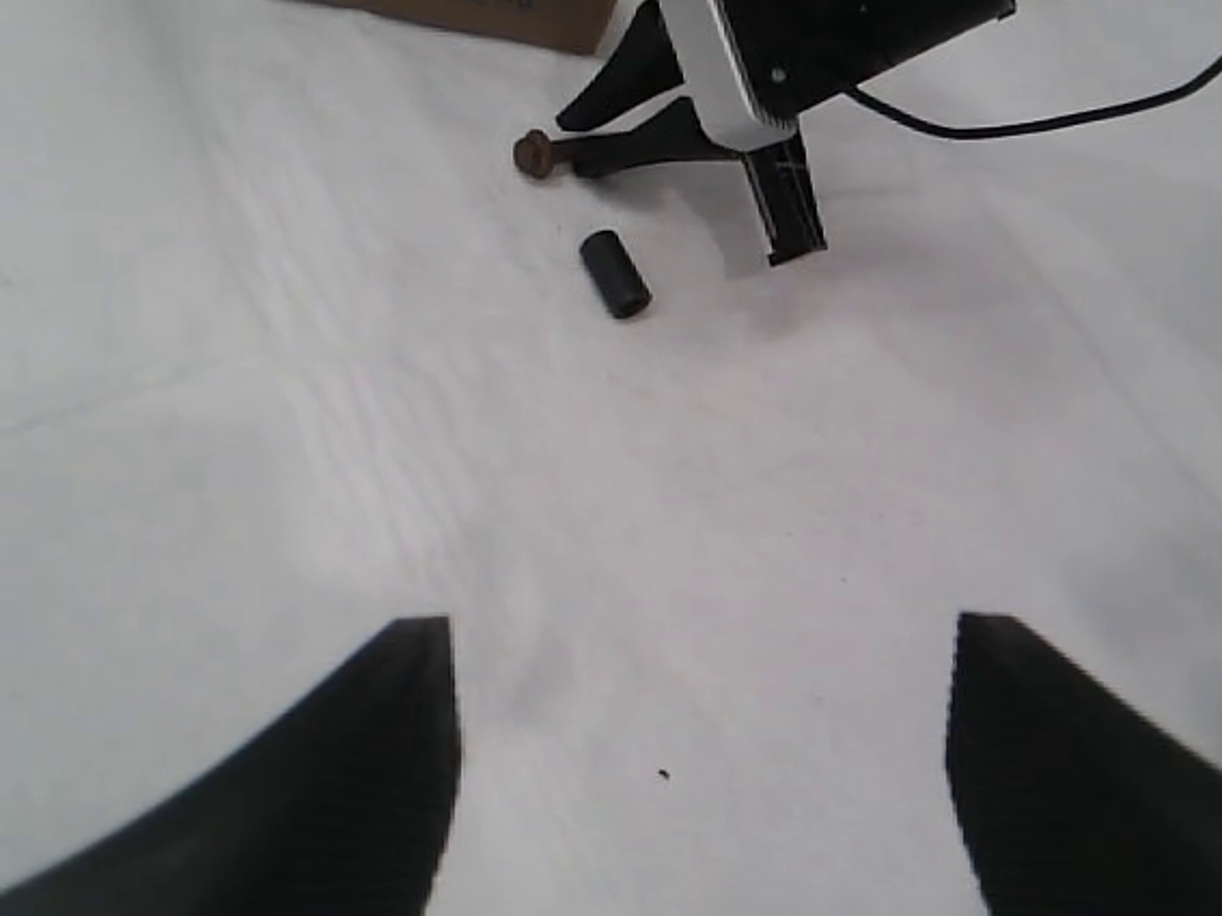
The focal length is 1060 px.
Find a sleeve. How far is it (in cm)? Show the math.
Location: (617, 274)
Endpoints: (592, 236), (635, 313)
Apparent size = √((635 - 592)² + (313 - 236)²) = 88 px
True size ≈ 3.7 cm
Depth = focal length · true size / apparent size = 1060 · 3.7 / 88 = 44.6 cm
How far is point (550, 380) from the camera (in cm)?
41.6
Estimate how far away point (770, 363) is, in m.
0.461
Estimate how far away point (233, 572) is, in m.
0.339
